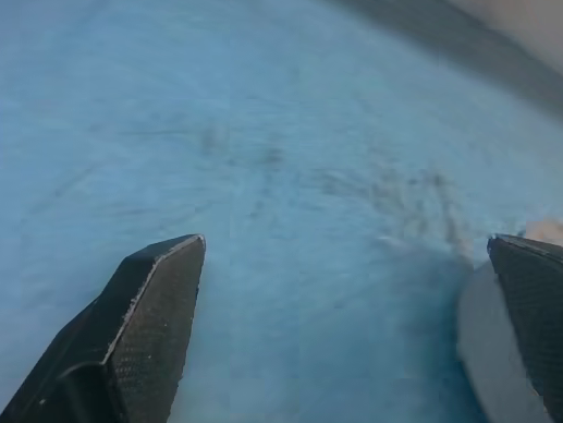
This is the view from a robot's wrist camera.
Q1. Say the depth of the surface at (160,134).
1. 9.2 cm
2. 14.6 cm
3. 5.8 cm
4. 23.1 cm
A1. 2

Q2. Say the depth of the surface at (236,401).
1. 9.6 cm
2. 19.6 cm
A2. 1

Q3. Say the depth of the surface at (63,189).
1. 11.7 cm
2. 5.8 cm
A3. 1

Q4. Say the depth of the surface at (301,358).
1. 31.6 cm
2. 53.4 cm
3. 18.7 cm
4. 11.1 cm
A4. 4

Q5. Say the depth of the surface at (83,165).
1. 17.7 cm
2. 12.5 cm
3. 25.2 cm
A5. 2

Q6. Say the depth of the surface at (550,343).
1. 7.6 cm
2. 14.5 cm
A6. 1

